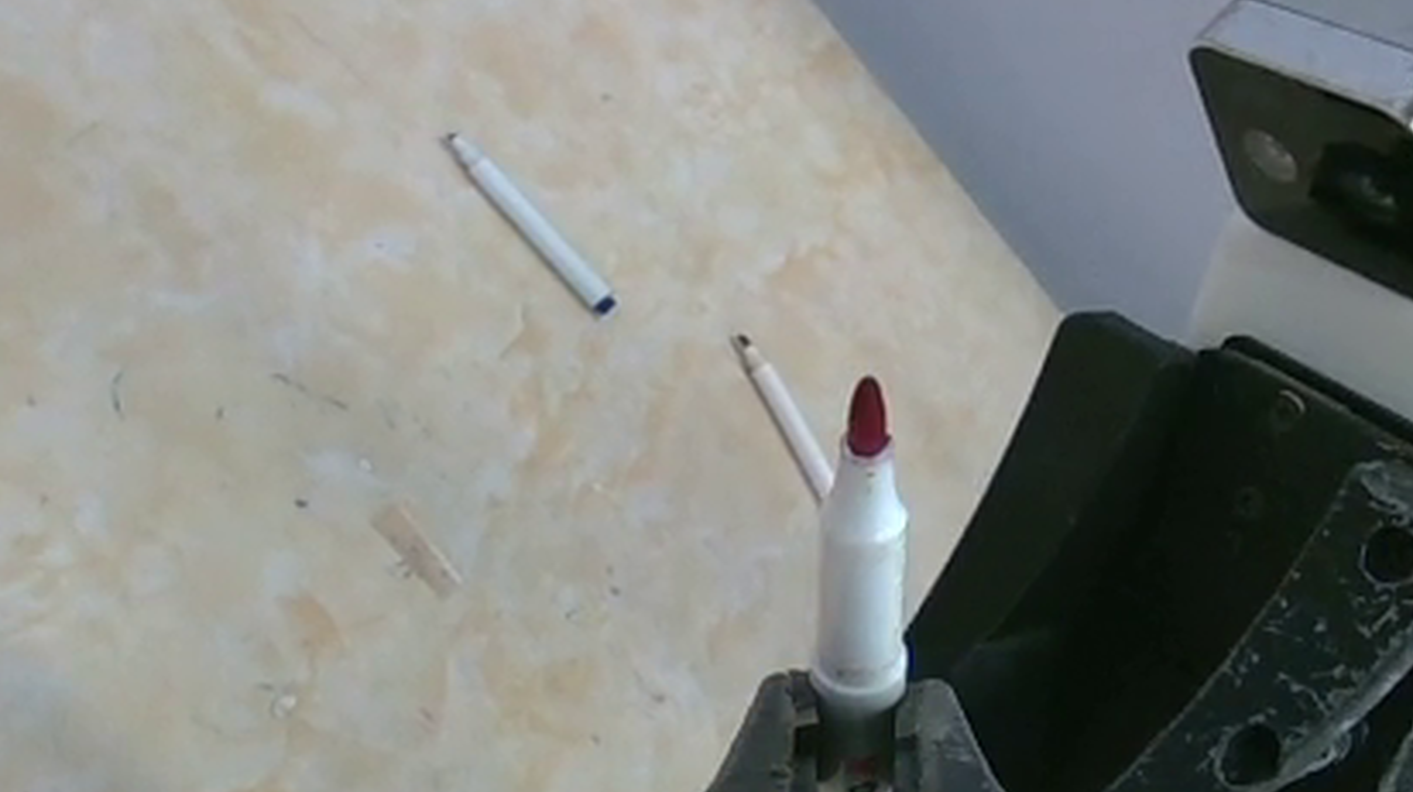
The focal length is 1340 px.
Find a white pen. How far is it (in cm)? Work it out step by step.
Pixel: (533, 224)
Opposite edges: (446, 136), (611, 310)
Span in pixels = √((611 − 446)² + (310 − 136)²) = 240 px
Real span ≈ 8.6 cm
Distance from the camera = focal length × real span / span in pixels = 1340 × 8.6 / 240 = 48.0 cm
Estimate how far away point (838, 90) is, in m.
0.661
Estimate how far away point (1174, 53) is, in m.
0.668
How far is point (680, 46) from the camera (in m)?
0.595
